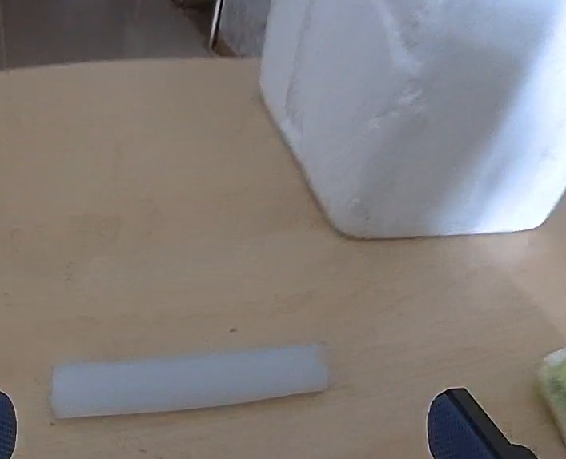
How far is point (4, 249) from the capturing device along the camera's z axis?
0.207 meters

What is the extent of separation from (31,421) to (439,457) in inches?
5.44

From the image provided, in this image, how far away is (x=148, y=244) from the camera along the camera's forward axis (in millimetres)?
231

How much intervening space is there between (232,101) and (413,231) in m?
0.169

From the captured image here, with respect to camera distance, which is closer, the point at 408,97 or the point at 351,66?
the point at 408,97

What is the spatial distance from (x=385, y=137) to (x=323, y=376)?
0.357 feet

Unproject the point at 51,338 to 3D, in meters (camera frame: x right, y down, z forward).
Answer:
(-0.093, 0.044, 0.180)

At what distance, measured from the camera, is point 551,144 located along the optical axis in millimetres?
255

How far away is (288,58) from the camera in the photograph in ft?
0.991

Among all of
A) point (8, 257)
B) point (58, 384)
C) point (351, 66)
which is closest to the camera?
point (58, 384)

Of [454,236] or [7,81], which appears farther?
[7,81]

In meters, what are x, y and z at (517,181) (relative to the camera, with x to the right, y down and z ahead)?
(0.141, -0.029, 0.270)

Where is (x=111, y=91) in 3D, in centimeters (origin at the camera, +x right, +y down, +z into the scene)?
(-12.3, -10.2, 33.5)

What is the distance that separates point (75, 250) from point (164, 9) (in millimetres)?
2893

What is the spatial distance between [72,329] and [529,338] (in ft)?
0.751

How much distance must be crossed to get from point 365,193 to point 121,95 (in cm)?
19.7

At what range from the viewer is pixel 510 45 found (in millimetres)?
197

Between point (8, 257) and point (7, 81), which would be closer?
point (8, 257)

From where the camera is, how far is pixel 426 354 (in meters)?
0.218

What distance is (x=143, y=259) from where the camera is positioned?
22.3cm

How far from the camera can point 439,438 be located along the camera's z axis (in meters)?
0.100

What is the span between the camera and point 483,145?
238 millimetres

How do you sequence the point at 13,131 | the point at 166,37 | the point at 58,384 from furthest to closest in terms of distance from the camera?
1. the point at 166,37
2. the point at 13,131
3. the point at 58,384
